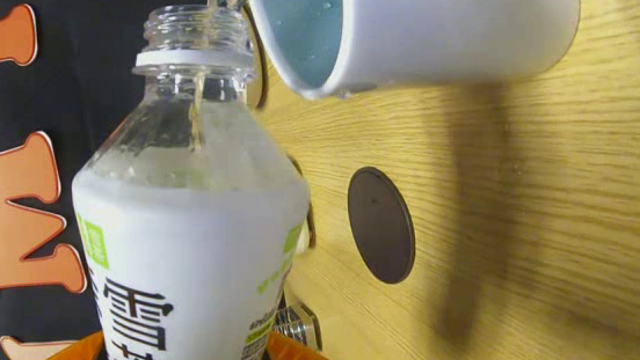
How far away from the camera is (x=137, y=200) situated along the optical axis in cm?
6.8

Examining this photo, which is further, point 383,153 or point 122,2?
point 122,2

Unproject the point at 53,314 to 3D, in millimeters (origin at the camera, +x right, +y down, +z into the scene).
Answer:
(-517, 333, 592)

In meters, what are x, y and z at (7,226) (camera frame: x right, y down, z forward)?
(-0.584, 0.110, 0.541)

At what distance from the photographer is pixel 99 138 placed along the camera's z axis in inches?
23.49

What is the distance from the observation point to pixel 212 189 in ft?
0.244

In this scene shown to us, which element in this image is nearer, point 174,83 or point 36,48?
point 174,83

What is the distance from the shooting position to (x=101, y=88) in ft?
1.937

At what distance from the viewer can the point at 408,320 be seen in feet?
0.946

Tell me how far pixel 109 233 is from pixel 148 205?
0.042 ft

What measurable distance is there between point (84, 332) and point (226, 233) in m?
0.788

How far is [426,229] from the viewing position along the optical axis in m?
0.251

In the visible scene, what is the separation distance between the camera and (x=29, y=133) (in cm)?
54.8

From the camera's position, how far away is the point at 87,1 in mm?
565

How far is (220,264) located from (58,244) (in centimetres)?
69.5

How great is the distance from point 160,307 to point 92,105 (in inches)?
25.97

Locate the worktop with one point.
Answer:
(567, 206)

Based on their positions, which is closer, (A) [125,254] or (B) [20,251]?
(A) [125,254]

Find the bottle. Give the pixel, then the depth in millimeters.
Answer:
[184,264], 73 millimeters
